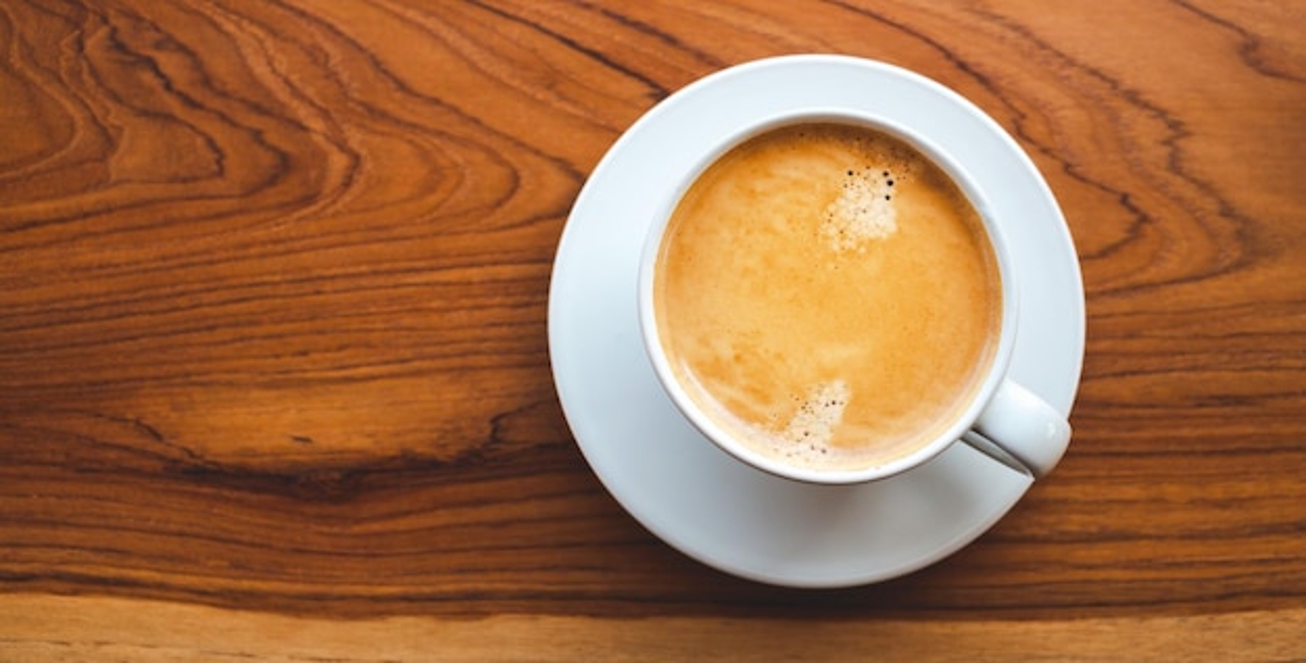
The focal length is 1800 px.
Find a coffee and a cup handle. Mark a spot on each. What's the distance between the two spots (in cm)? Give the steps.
Coffee: at (829, 295), depth ≈ 49.0 cm
Cup handle: at (1025, 428), depth ≈ 47.2 cm
Gap in the image plane ≈ 6.1 cm
Depth gap = 49.0 − 47.2 = 1.8 cm
Total distance = √(gap in the image plane² + depth gap²) = √(6.1² + 1.8²) = 6.4 cm
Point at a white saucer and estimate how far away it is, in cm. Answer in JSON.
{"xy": [708, 474], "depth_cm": 51.6}
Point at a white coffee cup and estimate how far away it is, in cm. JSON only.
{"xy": [989, 401], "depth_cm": 47.3}
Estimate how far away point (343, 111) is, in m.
0.550
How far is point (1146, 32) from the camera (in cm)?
54.5
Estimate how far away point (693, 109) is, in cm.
51.3
